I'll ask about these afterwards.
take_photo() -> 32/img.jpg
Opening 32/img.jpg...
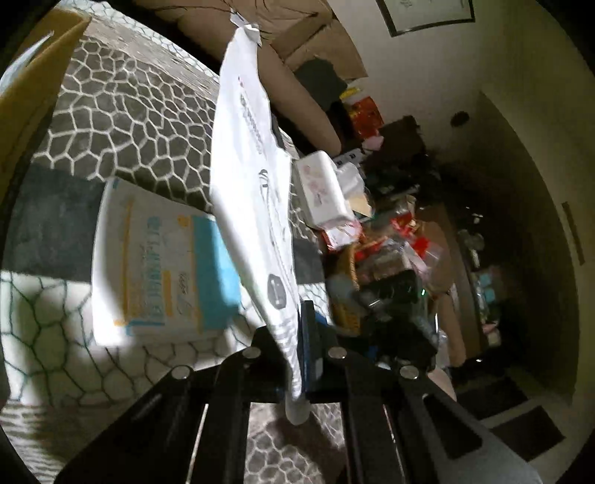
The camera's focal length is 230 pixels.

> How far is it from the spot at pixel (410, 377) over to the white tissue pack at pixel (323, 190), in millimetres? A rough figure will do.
438 mm
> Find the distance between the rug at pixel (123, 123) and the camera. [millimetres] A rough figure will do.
168 mm
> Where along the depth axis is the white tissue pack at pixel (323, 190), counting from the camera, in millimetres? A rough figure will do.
466 mm
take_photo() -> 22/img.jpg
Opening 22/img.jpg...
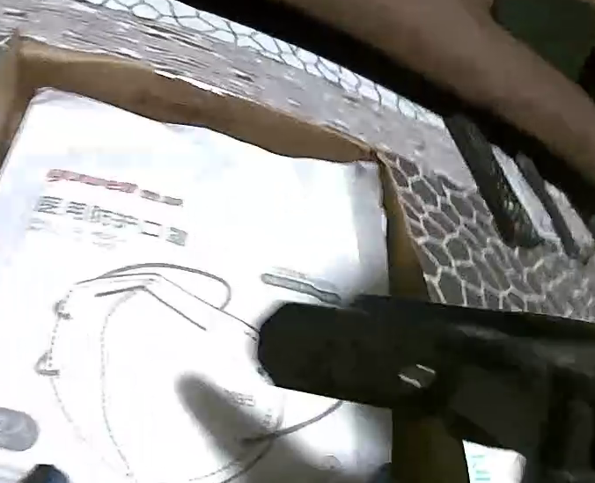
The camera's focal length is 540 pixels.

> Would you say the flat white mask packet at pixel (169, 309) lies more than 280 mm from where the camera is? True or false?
False
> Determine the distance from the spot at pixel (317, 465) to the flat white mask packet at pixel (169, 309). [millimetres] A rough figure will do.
61 mm
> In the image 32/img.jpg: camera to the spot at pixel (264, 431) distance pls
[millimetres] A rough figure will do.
208 mm
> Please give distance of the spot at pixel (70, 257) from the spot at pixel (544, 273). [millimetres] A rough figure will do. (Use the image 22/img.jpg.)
503 mm
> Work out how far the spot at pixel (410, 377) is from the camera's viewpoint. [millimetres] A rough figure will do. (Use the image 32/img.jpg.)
63 mm
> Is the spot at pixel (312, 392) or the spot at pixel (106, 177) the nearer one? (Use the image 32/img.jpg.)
The spot at pixel (312, 392)
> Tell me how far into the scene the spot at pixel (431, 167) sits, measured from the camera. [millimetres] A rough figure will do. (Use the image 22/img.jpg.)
525 mm
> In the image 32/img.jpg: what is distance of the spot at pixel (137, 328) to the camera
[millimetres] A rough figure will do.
144 mm
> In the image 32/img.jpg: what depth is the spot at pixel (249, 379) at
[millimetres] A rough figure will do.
70 mm
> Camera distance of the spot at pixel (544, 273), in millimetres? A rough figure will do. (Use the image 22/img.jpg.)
532 mm
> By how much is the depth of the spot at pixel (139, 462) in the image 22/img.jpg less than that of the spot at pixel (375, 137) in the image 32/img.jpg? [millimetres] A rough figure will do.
1886 mm
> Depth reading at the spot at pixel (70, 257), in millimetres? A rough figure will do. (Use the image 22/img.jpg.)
150 mm
